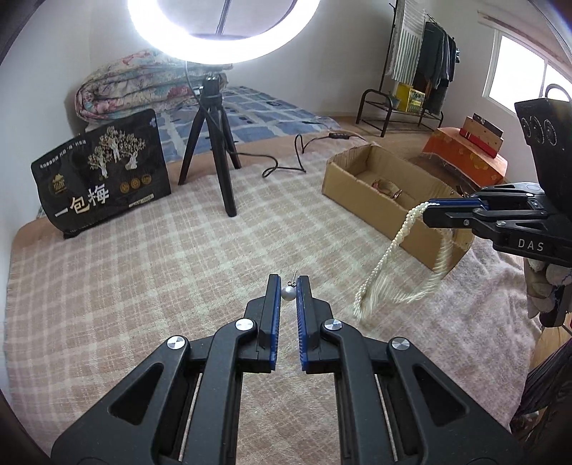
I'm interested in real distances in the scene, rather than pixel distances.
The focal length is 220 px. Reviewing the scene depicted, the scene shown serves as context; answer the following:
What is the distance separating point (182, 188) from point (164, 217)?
74mm

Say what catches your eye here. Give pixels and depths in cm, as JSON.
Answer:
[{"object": "plaid blanket", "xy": [142, 271], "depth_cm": 22.1}]

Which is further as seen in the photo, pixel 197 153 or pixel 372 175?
pixel 197 153

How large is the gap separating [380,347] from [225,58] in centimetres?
31.7

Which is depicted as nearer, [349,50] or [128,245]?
[128,245]

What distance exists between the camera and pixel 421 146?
1725mm

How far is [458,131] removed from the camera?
1394 mm

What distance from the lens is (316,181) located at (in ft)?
1.311

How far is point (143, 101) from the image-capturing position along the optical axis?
0.678m

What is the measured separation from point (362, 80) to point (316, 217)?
7.061 ft

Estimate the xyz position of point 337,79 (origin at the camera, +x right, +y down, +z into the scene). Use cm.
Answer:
(45.6, -132.6, 164.2)

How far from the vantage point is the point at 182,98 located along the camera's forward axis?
30.92 inches

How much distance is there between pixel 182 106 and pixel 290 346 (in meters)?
1.018

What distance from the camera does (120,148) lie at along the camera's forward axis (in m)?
0.240

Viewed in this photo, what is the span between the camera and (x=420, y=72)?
1.504m

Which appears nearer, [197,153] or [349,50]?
[197,153]

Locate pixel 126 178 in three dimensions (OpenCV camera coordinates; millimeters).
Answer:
(-244, -72, 265)

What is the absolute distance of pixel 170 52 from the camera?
0.559 ft
